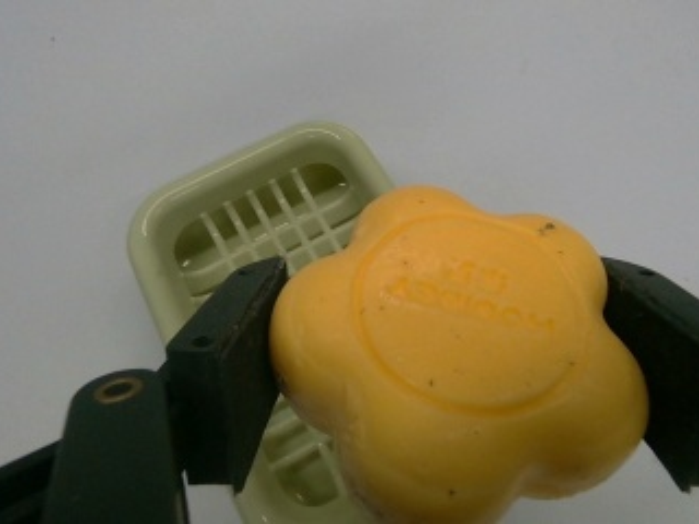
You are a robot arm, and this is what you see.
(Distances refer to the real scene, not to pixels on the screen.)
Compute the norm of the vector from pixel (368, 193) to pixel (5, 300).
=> around 141 mm
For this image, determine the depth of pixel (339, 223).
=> around 172 mm
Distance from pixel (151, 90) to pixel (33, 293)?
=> around 97 mm
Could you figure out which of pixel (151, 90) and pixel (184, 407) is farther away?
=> pixel (151, 90)
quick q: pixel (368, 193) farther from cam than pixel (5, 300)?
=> no
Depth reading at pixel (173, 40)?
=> around 223 mm
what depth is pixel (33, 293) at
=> around 187 mm
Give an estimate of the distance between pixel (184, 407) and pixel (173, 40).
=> around 205 mm
